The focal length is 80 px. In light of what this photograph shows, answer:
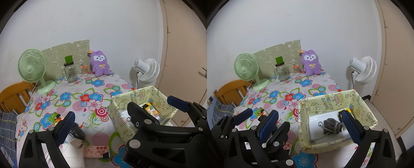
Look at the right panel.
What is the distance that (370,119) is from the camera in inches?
6.18

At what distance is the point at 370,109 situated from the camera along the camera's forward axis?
1010 mm

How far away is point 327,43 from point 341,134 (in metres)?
0.689

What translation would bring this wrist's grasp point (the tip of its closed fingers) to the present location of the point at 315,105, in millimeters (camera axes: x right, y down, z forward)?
(19, 20, 134)

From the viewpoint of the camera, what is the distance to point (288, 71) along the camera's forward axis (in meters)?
0.713

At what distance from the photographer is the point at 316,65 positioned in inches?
23.00

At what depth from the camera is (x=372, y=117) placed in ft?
0.496

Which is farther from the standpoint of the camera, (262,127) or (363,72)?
(363,72)

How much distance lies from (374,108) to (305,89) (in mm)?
1284

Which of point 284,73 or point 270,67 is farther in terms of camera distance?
point 270,67

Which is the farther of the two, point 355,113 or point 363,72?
point 363,72

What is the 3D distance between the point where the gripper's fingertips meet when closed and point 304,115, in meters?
0.116

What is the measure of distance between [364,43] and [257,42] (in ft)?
3.591

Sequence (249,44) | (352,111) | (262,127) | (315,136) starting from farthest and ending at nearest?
1. (249,44)
2. (352,111)
3. (315,136)
4. (262,127)

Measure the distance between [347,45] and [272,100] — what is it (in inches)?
31.36

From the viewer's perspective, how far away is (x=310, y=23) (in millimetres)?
501

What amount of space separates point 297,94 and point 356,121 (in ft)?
1.249

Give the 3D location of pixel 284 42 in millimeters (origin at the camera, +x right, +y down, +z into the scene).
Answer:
(-212, -390, 561)

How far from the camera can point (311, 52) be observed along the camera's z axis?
613 mm

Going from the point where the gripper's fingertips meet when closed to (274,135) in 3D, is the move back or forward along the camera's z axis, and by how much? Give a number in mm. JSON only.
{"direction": "back", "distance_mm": 50}

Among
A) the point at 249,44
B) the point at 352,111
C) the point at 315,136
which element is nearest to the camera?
the point at 315,136

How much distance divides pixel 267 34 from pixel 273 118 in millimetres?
704

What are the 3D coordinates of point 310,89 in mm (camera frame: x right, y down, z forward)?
(3, 8, 455)

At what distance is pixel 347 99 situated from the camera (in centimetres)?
26.6

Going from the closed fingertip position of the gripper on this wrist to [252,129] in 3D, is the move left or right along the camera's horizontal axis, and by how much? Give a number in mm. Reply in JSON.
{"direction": "left", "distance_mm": 63}

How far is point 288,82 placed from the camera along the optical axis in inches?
22.54

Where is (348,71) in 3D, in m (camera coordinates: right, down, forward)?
(0.442, -0.188, 0.816)
